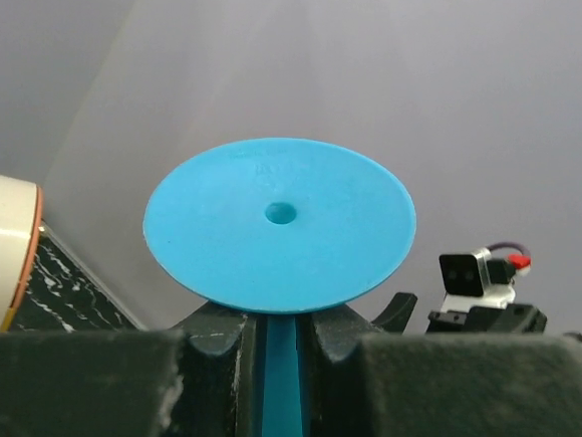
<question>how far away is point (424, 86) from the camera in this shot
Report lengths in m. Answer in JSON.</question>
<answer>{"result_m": 0.560}</answer>
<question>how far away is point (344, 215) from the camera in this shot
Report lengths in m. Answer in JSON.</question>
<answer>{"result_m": 0.109}</answer>
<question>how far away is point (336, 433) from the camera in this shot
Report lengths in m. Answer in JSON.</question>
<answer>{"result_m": 0.056}</answer>
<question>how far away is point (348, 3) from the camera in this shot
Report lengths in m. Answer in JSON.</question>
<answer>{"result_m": 0.568}</answer>
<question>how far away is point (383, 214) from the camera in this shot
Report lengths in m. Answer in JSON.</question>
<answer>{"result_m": 0.109}</answer>
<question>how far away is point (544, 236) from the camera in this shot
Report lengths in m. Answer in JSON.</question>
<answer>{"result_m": 0.563}</answer>
